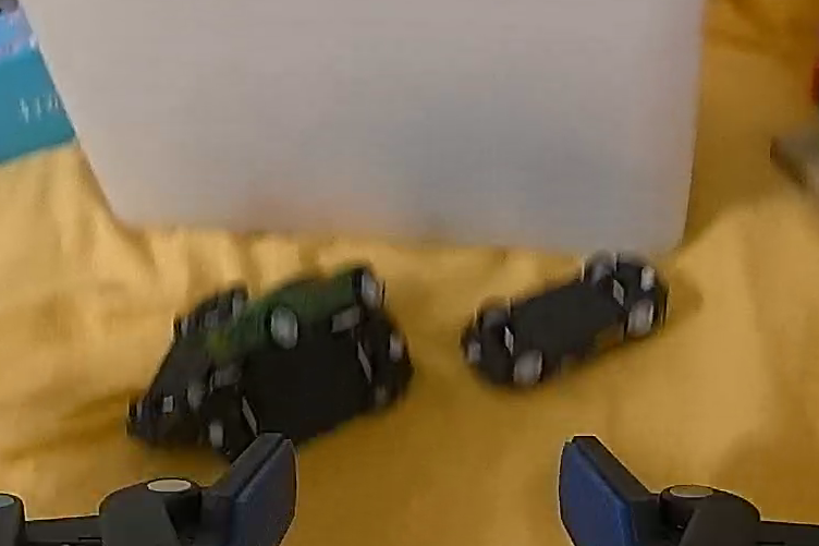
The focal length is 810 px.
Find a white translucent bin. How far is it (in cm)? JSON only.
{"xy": [405, 20], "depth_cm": 23.6}
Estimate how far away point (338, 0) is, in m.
0.24
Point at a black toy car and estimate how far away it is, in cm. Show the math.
Position in the image: (526, 339)
Opposite edges: (469, 361), (661, 278)
Apparent span = sqrt((661 - 469)^2 + (361 - 278)^2) = 209 px
Real span ≈ 6.6 cm
Depth = focal length * real span / apparent span = 810 * 6.6 / 209 = 25.6 cm
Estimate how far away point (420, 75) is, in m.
0.25
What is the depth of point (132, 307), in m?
0.29
